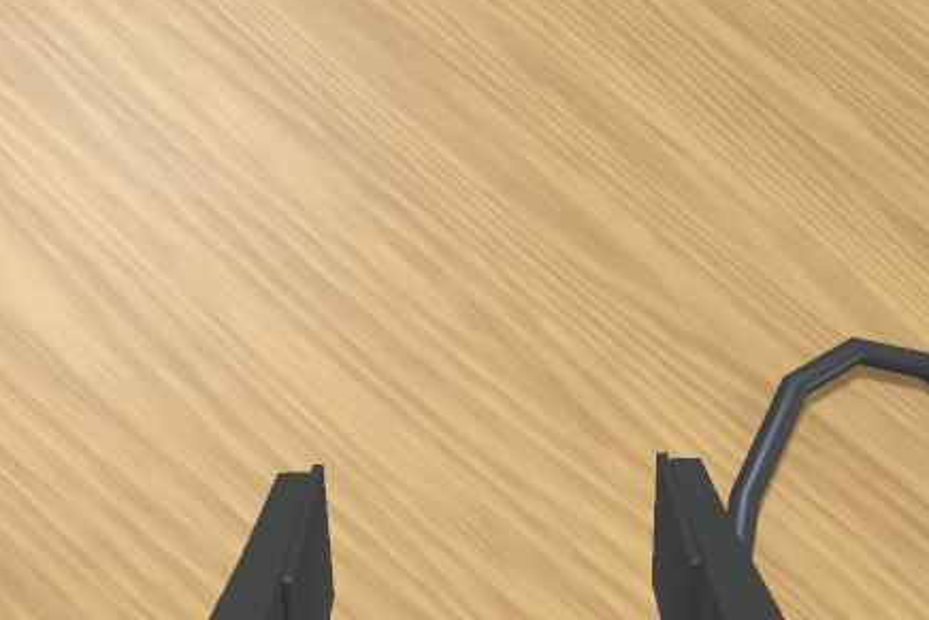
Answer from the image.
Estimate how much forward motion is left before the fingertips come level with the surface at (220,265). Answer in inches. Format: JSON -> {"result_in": 3.1}
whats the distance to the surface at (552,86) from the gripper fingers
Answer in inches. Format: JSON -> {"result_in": 4.7}
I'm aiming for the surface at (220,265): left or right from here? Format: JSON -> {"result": "left"}
